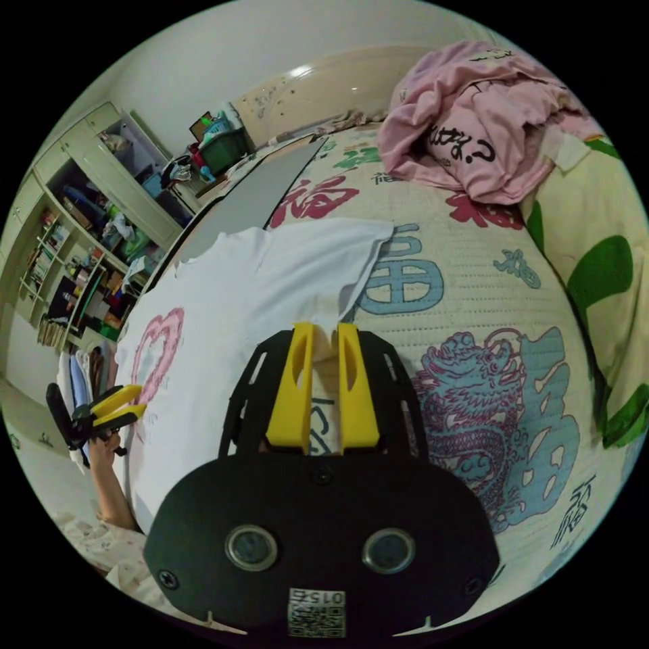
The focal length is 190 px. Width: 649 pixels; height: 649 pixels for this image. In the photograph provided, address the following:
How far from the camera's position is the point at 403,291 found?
274mm

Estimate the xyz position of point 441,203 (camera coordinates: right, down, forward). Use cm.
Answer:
(27.1, -29.7, 34.0)

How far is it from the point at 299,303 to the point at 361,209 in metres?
0.288

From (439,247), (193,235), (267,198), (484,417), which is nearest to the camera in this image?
(484,417)

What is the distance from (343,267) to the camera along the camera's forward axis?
1.097 ft

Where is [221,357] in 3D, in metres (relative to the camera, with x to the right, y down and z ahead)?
(-0.204, 0.053, 0.338)

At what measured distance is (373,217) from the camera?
1.244 ft

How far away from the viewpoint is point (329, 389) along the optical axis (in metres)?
0.253

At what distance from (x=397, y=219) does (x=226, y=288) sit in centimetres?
43.0

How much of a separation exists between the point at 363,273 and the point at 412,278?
0.269ft

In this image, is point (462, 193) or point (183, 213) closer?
point (462, 193)

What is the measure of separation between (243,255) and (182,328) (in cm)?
26.5

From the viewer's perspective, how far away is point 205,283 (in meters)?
0.491

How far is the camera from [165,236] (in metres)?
2.769

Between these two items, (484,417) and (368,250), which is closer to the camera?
(484,417)

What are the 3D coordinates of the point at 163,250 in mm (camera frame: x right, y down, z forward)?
(-3276, -1603, 2822)

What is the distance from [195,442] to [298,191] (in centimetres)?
80.1

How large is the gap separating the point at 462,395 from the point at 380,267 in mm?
233

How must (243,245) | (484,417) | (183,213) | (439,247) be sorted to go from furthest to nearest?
1. (183,213)
2. (243,245)
3. (439,247)
4. (484,417)

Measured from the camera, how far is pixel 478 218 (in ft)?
0.946

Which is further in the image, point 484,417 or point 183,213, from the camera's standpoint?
point 183,213

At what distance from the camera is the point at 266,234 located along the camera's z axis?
1.605 ft

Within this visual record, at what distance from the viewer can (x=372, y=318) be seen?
0.273 metres
